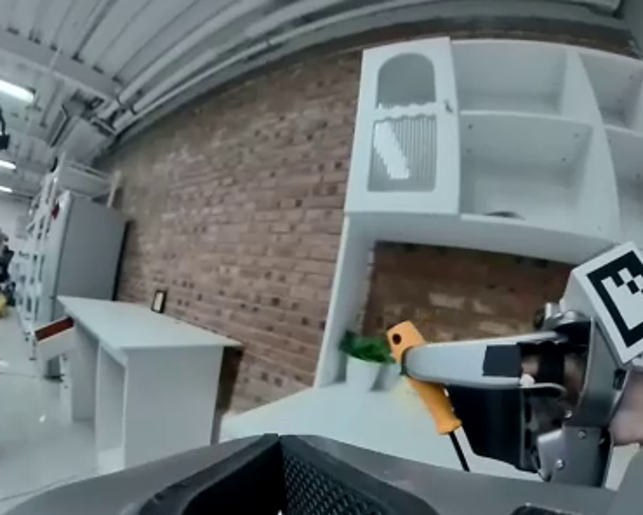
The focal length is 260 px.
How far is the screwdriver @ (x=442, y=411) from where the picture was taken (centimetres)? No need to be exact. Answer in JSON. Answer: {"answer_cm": 18}
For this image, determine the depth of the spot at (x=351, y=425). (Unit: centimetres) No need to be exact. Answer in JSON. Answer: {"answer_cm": 48}
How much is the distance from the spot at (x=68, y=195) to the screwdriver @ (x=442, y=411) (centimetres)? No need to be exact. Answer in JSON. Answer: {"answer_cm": 242}
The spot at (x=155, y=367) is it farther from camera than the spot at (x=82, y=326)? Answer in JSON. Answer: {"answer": false}
